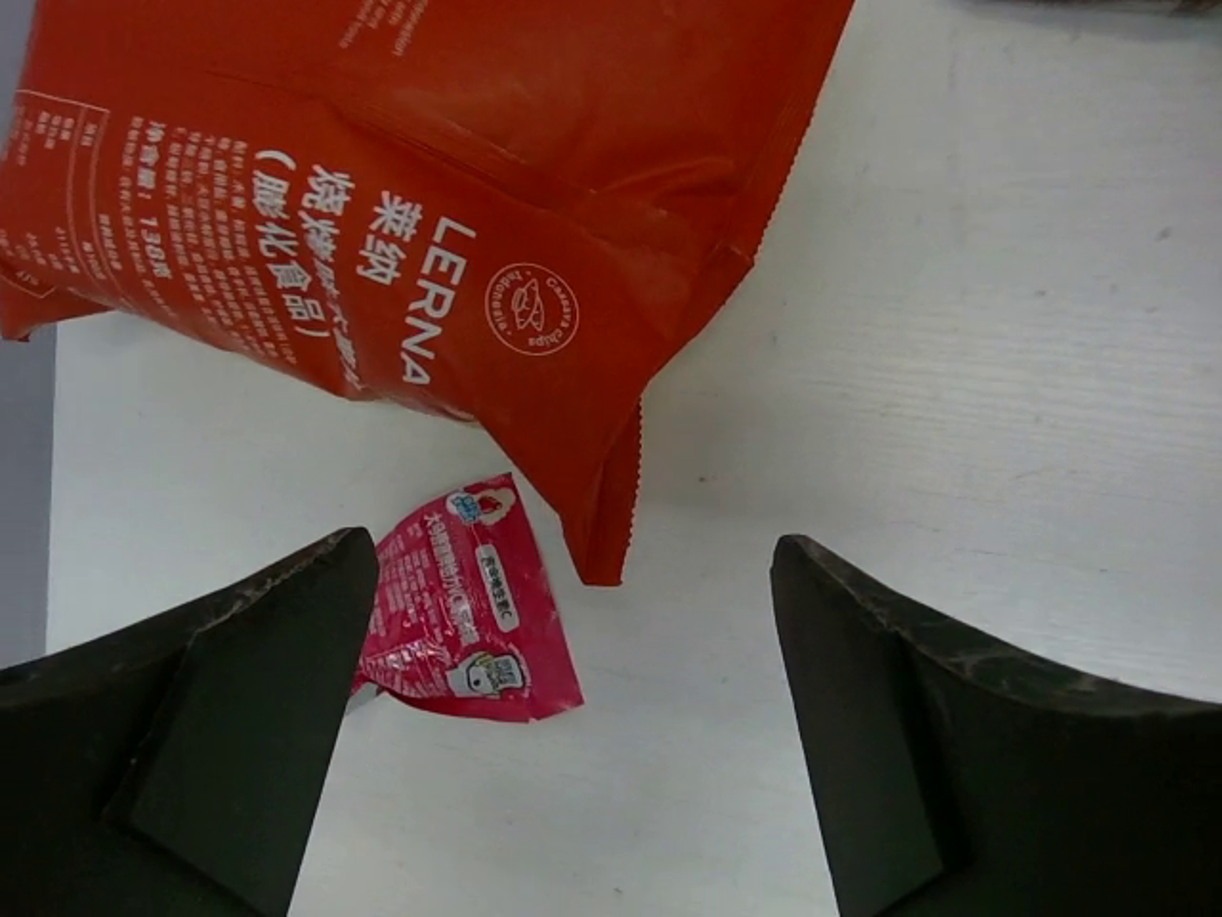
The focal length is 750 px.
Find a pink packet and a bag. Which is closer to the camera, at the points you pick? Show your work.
Pink packet: pixel (464, 640), depth ≈ 26.8 cm
Bag: pixel (472, 211), depth ≈ 19.9 cm
Comparison: 19.9 < 26.8
Closer: bag
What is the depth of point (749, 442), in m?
0.254
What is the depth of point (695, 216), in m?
0.217
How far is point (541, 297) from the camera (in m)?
0.205
